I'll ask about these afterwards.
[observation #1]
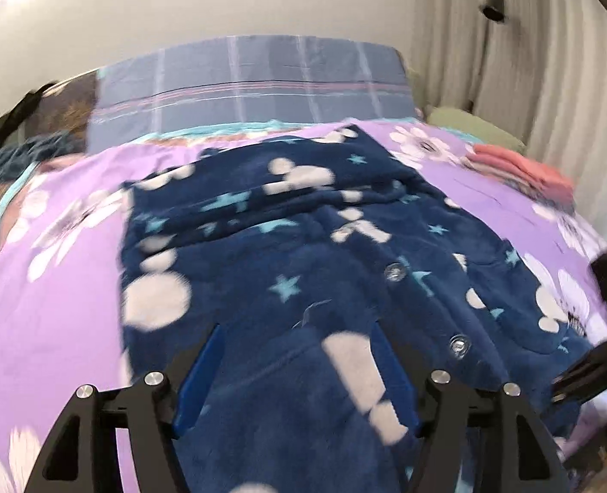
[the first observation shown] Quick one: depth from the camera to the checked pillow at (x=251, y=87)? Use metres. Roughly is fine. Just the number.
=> 0.88
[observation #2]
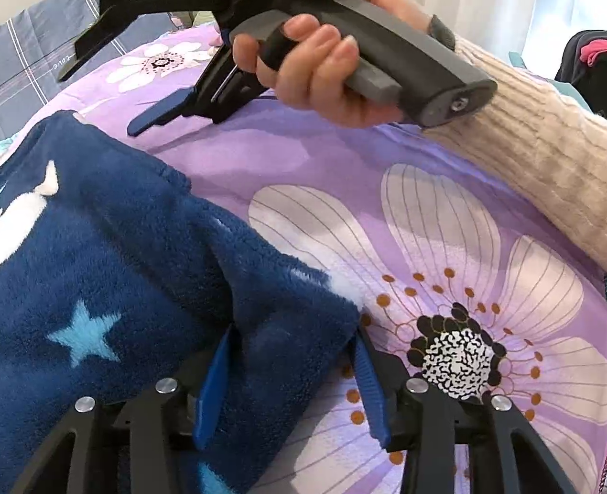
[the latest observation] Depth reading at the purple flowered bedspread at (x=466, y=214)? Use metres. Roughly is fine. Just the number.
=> 0.16
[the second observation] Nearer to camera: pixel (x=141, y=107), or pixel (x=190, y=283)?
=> pixel (x=190, y=283)
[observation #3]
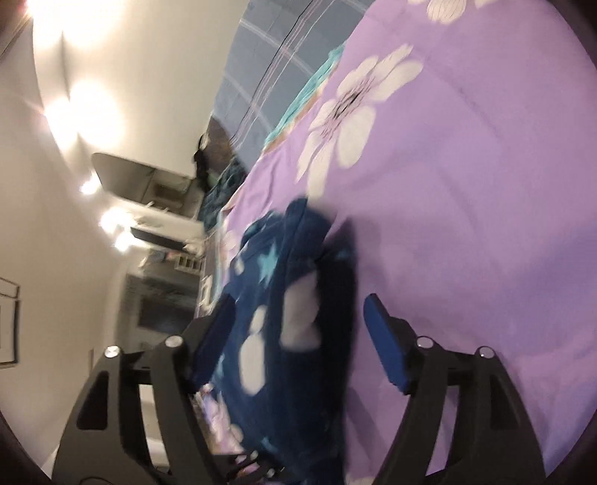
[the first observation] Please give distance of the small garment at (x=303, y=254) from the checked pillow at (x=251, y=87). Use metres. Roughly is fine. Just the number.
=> 0.92
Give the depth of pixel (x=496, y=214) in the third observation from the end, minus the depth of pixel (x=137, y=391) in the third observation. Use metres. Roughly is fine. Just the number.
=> 0.30
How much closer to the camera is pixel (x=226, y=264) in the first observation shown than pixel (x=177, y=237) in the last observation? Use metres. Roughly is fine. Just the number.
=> 3.15
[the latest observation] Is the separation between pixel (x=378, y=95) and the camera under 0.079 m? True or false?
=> False.
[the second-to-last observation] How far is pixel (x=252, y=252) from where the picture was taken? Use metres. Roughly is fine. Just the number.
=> 0.11
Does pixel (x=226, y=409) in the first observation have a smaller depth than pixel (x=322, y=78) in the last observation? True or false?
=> True.
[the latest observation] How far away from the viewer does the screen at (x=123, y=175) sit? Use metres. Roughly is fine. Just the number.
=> 2.68
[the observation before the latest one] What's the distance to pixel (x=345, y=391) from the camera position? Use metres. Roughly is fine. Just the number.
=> 0.10
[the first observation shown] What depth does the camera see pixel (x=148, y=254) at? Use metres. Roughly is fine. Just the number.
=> 0.23
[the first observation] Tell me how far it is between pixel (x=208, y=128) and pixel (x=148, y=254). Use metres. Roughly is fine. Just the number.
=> 0.72
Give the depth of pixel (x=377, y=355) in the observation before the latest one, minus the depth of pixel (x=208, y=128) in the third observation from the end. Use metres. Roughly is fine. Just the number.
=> -0.71
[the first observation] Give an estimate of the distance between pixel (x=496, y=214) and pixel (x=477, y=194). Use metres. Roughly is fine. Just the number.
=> 0.06
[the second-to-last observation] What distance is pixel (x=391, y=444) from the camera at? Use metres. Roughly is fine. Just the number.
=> 0.06
